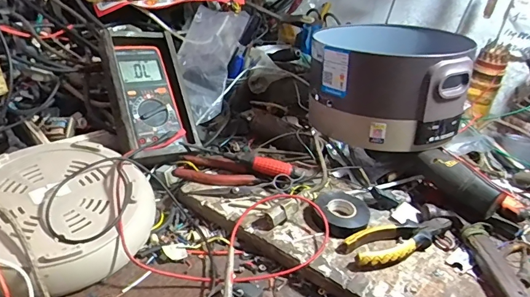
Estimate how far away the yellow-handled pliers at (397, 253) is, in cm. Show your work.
Edges: (336, 249), (451, 227)
Physical size across the view ≈ 15.0 cm
Size in pixels = √((451 - 336)² + (249 - 227)²) = 117 px
Focal length ≈ 420 px
Distance = focal length × physical size / size in pixels = 420 × 15.0 / 117 = 53.8 cm
